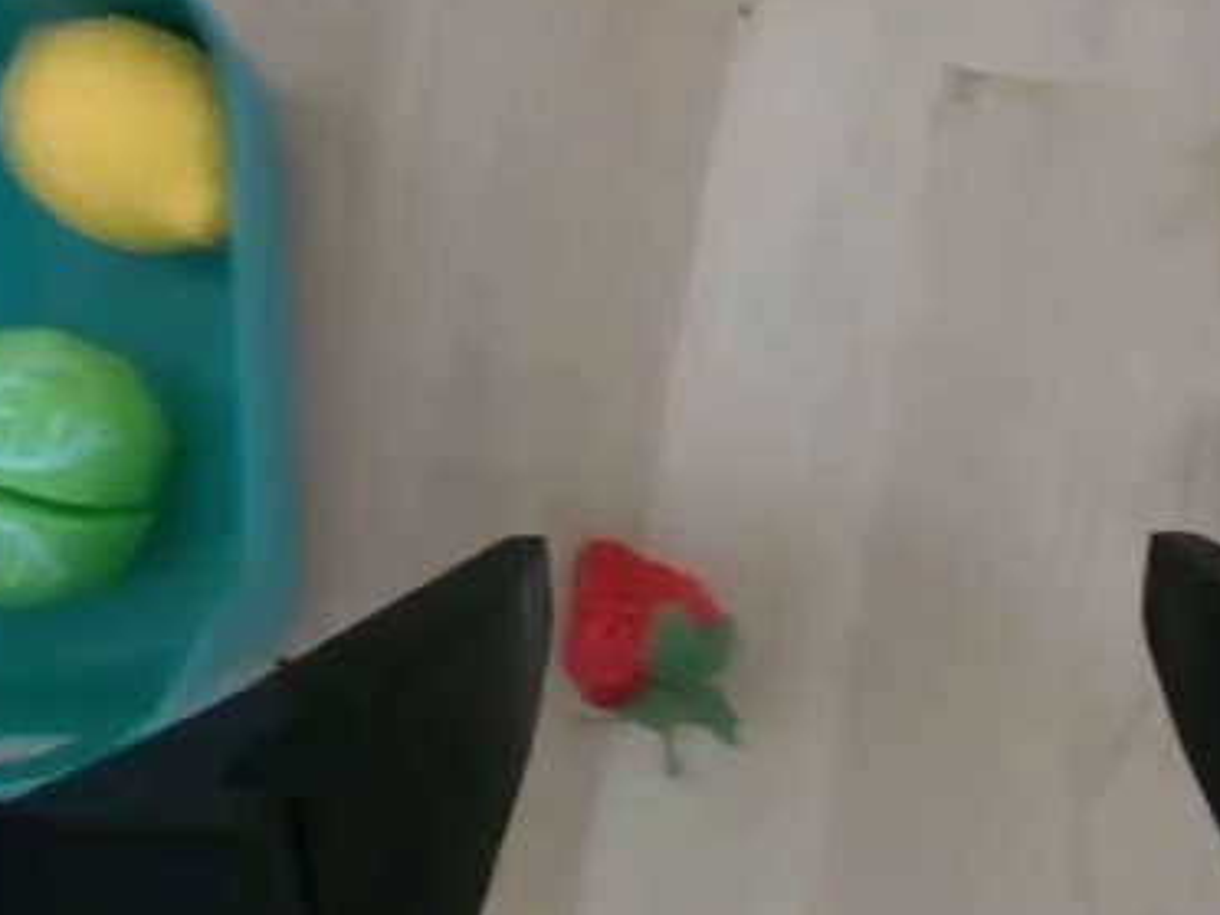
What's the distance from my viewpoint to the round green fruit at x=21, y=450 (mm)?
187
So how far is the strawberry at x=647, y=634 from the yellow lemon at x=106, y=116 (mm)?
139
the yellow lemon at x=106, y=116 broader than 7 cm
No.
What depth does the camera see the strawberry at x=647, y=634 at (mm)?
200
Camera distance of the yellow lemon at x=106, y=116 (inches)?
7.7
